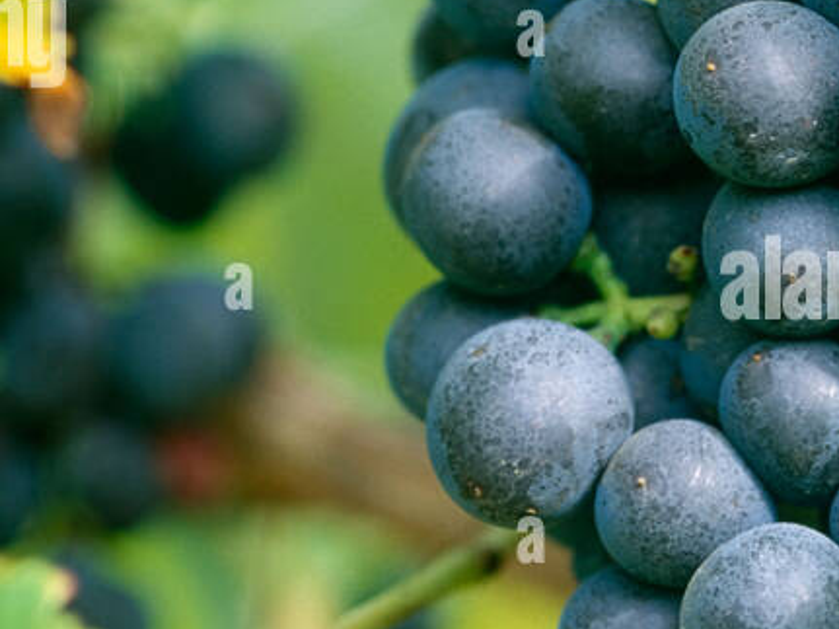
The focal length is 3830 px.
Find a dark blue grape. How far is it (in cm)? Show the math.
Location: (526, 419)
Edge pixels: (456, 499), (594, 343)
Span in pixels = √((594 - 456)² + (499 - 343)²) = 208 px
Actual span ≈ 1.6 cm
Depth = focal length × actual span / span in pixels = 3830 × 1.6 / 208 = 29.5 cm
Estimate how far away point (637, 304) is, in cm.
30.1
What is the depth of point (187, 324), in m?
0.443
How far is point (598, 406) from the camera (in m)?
0.291
